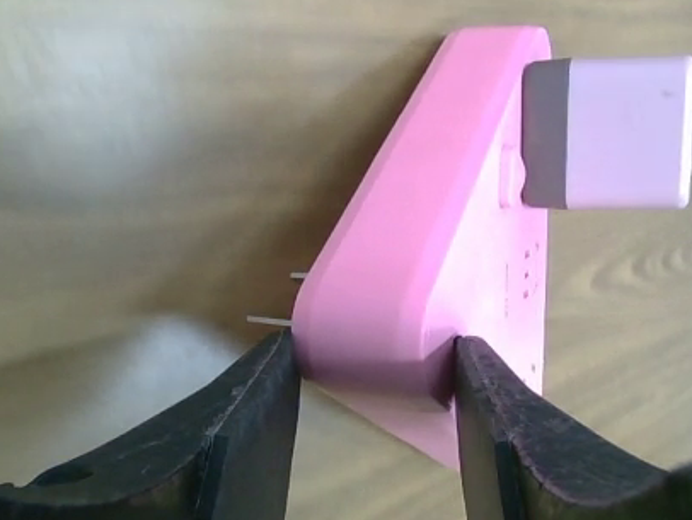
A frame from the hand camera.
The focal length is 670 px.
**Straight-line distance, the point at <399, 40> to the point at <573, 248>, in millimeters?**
126 millimeters or so.

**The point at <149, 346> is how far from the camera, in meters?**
Roughly 0.175 meters from the viewpoint.

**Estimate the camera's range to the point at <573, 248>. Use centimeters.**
It's 28.2 centimeters away.

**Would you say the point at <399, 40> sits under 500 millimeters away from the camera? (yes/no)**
yes

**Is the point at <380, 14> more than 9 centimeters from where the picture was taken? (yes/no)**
yes

